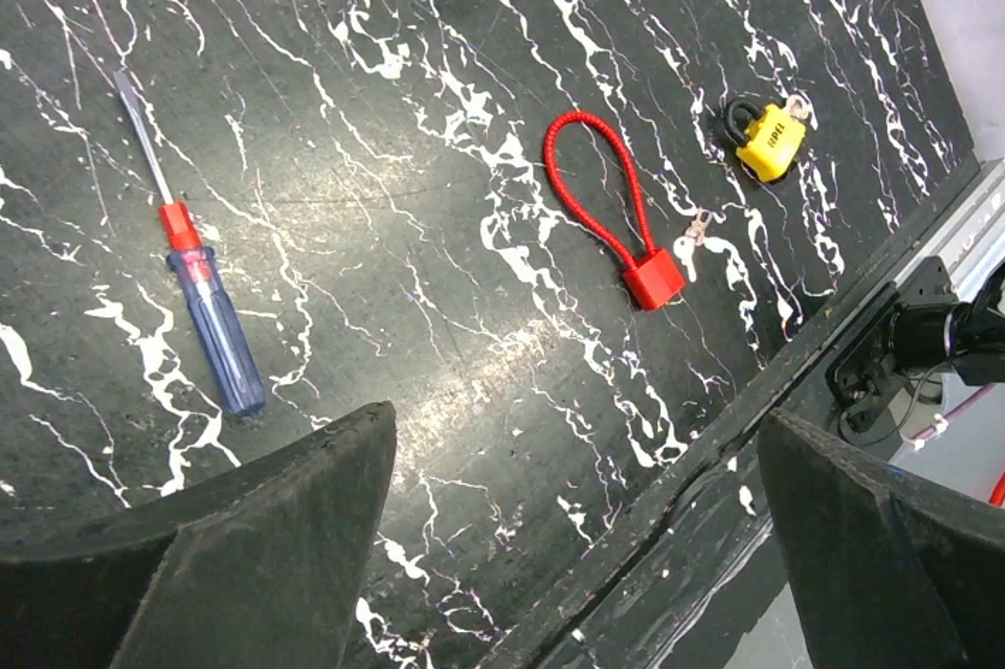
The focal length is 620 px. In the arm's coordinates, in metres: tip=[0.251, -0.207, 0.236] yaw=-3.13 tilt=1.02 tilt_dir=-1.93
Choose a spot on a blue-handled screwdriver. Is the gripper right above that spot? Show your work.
Blue-handled screwdriver: pixel (214, 319)
Going straight down, the gripper lands at: (374, 392)
Offset right in the picture ≈ -0.078 m
Offset up in the picture ≈ 0.036 m
Picture right, in the arm's axes = (cos(yaw), sin(yaw)) = (cos(-3.13), sin(-3.13)) = (-1.000, -0.012)
Picture up, in the arm's axes = (-sin(yaw), cos(yaw)) = (0.012, -1.000)
Move = offset right × picture right + offset up × picture up = -0.078 × (-1.000, -0.012) + 0.036 × (0.012, -1.000) = (0.078, -0.035) m
Target = tip + move = (0.251, -0.207) + (0.078, -0.035) = (0.329, -0.242) m
Length of the move = √(0.078² + (-0.035)²) = 0.085 m
Lined up (within 0.02 m)? 0.085 ≥ 0.02, so no
